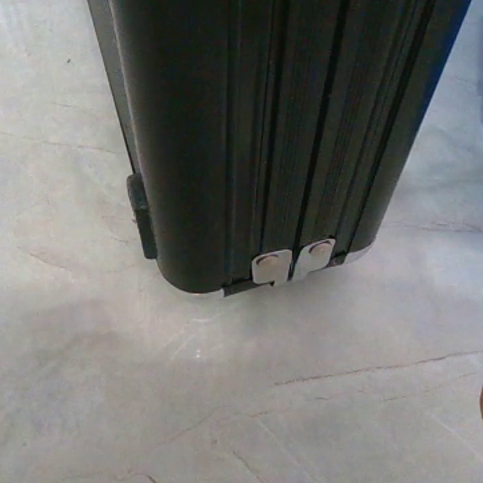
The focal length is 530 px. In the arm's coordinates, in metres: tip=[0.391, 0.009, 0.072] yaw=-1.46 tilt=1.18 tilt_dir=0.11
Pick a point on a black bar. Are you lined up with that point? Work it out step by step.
Black bar: at (274, 68)
Going straight down, the gripper lands at: (214, 465)
Gap right in the picture ≈ 0.008 m
Gap up in the picture ≈ 0.037 m
Picture right, in the arm's axes = (cos(yaw), sin(yaw)) = (cos(-1.46), sin(-1.46)) = (0.111, -0.994)
Picture up, in the arm's axes = (-sin(yaw), cos(yaw)) = (0.994, 0.111)
Move = gap right × picture right + gap up × picture up = 0.008 × (0.111, -0.994) + 0.037 × (0.994, 0.111) = (0.038, -0.004) m
Goal = tip + move = (0.391, 0.009) + (0.038, -0.004) = (0.429, 0.005) m
Length of the move = √(0.038² + (-0.004)²) = 0.038 m
Lined up (within 0.02 m)? 0.038 ≥ 0.02, so no
